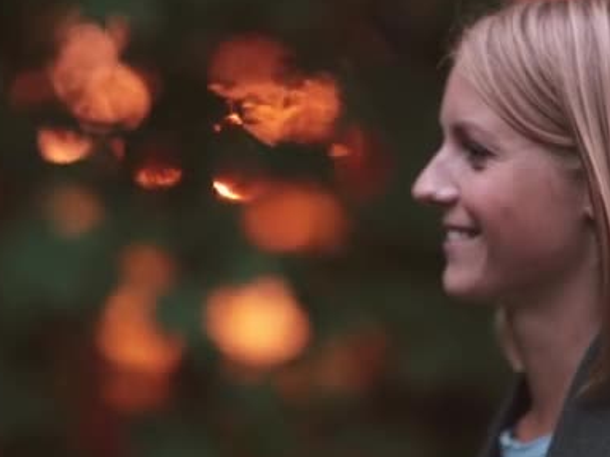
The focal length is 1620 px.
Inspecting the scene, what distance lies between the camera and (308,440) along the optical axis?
2.77m

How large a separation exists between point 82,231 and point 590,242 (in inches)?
49.5

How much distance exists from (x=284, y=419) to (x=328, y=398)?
0.15 meters

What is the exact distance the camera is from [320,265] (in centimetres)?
277

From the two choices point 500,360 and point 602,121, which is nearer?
point 602,121

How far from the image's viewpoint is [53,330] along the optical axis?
9.16ft

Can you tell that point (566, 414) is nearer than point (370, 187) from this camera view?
Yes

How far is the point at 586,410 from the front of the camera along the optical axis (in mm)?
1517

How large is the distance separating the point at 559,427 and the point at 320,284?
1.25 metres

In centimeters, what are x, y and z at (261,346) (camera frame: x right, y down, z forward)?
(-7, 19, 268)

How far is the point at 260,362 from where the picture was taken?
2.67 meters

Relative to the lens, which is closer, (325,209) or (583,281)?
(583,281)

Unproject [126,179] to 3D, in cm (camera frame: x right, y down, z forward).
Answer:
(-29, -8, 267)

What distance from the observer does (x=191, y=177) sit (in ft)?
8.63

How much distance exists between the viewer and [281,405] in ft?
8.82

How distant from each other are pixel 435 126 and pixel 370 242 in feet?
0.76

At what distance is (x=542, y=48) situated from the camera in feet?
5.19

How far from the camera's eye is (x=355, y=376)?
2.85 meters

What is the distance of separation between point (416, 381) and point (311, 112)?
56 centimetres

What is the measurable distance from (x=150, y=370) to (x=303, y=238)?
1.13ft

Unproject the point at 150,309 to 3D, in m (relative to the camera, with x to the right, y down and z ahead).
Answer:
(-0.25, 0.13, 2.61)
